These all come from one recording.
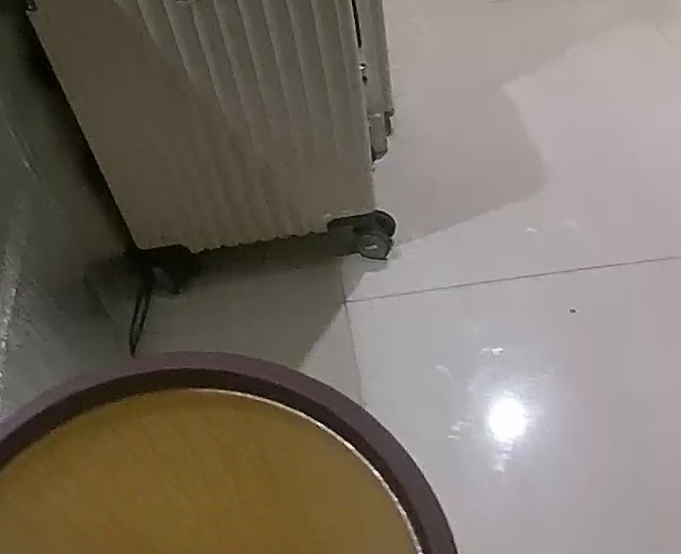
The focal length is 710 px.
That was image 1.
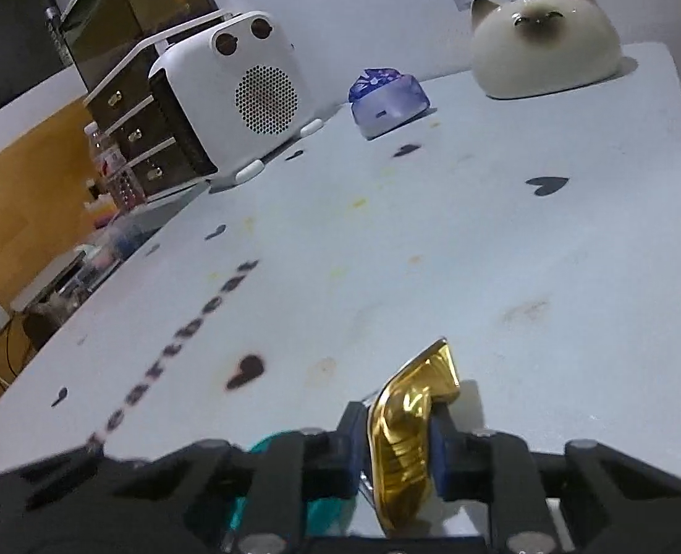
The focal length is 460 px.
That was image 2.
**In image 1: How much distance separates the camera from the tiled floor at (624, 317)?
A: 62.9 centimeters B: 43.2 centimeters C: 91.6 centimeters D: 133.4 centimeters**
C

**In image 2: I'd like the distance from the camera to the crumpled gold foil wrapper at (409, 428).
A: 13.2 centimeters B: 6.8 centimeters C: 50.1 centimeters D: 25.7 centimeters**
A

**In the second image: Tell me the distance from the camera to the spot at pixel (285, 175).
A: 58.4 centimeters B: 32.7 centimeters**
A

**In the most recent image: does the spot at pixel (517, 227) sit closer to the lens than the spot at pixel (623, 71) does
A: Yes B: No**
A

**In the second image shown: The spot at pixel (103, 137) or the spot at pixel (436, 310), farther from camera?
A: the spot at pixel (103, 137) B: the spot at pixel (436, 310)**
A

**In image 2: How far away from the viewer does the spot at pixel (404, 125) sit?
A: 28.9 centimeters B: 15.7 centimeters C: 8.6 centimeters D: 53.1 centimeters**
D

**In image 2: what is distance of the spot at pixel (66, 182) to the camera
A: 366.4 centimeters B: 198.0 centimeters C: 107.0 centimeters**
C

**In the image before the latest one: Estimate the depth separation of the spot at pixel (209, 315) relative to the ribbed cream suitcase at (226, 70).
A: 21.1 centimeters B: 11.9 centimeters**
A

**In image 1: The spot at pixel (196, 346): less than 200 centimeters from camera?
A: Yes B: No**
A

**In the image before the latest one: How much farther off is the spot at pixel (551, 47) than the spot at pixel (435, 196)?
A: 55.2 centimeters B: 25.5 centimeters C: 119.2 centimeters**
B

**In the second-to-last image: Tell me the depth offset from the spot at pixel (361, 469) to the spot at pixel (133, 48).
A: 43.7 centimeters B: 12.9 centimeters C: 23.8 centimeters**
A

